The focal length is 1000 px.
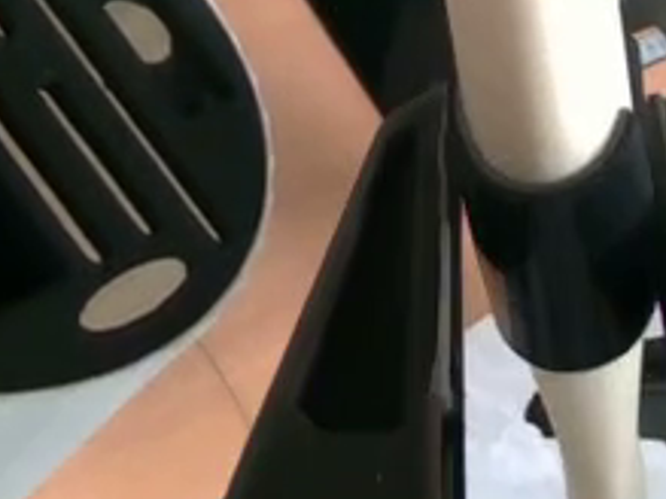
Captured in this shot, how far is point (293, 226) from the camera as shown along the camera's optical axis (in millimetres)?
508

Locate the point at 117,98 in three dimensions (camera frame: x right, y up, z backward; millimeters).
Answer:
(-48, 35, -232)

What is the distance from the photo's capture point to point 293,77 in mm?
558

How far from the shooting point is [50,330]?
19.6cm

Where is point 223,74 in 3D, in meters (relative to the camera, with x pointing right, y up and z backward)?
(-0.027, 0.045, -0.251)

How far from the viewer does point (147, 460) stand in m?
0.406

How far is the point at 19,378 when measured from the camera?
18.8 centimetres

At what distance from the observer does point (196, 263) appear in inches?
8.72

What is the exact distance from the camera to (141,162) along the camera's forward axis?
225 mm

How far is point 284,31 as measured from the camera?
0.574m

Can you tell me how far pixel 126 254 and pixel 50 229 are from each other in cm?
1.6

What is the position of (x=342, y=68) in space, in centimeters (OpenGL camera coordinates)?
(0.7, 11.0, -58.9)

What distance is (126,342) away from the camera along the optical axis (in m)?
0.202
